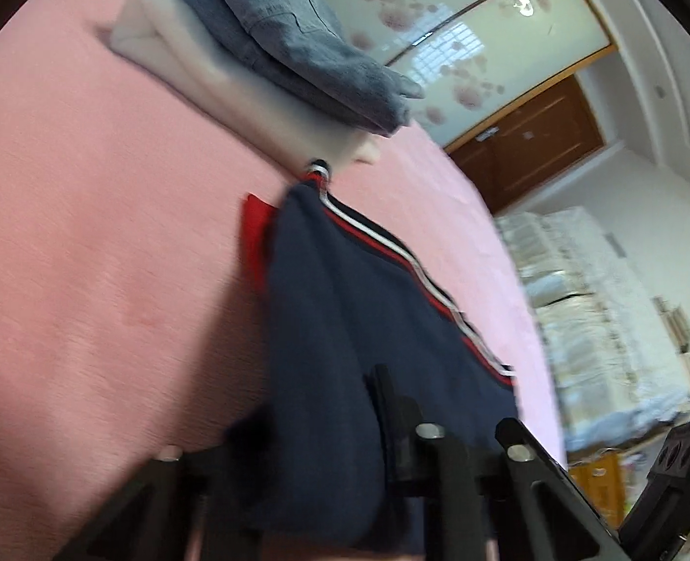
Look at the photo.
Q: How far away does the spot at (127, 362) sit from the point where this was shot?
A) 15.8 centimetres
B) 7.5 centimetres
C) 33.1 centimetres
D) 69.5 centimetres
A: B
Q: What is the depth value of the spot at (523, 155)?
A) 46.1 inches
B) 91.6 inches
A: B
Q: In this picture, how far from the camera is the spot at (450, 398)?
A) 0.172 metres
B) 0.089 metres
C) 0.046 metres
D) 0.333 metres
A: A
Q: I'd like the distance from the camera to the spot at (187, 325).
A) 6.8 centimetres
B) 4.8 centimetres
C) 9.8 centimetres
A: C
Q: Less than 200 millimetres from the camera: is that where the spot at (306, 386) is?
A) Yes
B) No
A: A
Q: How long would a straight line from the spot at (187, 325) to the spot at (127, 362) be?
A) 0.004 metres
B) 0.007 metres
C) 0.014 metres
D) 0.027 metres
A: D
